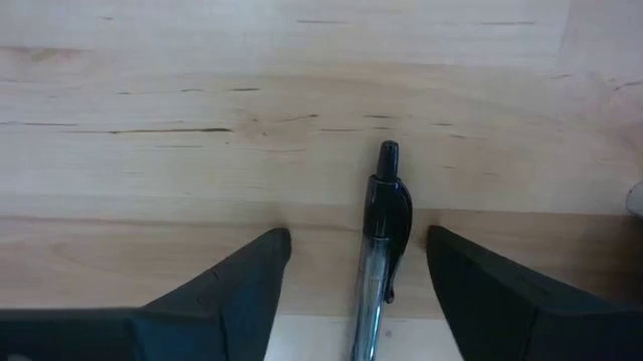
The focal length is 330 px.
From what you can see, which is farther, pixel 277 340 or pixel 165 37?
pixel 277 340

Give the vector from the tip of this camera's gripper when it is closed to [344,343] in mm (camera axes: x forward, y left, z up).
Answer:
(9, 3, -40)

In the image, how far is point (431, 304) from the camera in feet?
0.367

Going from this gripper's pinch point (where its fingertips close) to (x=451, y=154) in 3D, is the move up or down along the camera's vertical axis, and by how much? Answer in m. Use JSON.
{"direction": "up", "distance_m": 0.027}

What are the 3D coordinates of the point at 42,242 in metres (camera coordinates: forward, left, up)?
(0.106, 0.092, -0.020)

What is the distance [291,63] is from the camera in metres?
0.088

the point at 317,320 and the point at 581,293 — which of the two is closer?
the point at 581,293

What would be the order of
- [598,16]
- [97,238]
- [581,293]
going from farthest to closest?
[97,238]
[598,16]
[581,293]

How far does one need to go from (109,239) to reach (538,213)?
5.40 inches

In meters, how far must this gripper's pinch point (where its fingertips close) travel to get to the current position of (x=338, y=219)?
0.011

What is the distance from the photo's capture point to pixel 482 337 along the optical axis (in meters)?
0.074

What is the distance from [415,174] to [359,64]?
36 millimetres

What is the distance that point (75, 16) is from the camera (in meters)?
0.084

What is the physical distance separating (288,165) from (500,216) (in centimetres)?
6.8

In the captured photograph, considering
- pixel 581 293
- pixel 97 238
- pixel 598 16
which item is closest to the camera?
pixel 581 293

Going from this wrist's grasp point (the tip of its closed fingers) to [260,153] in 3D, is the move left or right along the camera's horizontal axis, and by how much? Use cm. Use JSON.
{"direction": "left", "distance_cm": 2.9}

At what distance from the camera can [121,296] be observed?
0.367 ft

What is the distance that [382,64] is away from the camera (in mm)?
88

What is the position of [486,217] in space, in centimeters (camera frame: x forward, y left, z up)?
(10.1, -5.1, -1.1)

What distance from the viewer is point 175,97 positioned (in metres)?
0.090

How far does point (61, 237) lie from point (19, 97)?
0.144 ft

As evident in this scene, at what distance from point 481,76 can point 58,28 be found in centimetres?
11.4

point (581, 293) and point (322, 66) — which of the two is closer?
point (581, 293)

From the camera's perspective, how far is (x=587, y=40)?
0.281 feet

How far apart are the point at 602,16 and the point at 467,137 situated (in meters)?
0.044

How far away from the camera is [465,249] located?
86 millimetres

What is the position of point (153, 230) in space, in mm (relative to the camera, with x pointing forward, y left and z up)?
(104, 54, -15)
